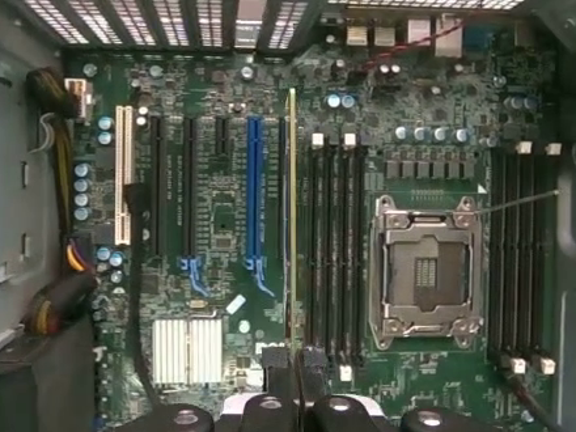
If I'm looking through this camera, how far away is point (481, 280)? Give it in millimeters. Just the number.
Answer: 356
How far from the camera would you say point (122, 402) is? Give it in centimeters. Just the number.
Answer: 33.3
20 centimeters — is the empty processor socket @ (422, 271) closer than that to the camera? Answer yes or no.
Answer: no
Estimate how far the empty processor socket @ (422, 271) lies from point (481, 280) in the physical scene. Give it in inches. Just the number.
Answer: 1.7
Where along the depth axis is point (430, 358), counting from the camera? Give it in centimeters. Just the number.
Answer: 35.6
